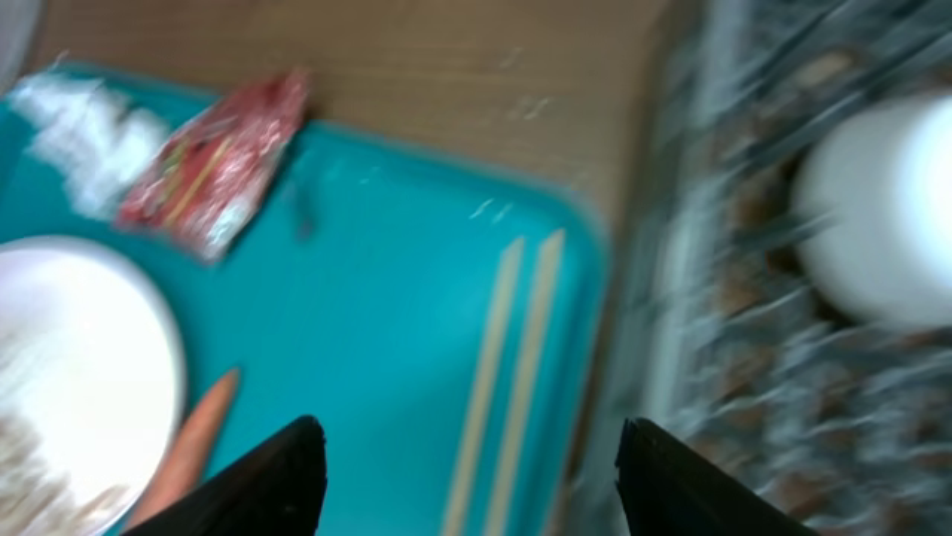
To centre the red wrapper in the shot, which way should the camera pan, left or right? Left.
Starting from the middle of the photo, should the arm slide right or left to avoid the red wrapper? Right.
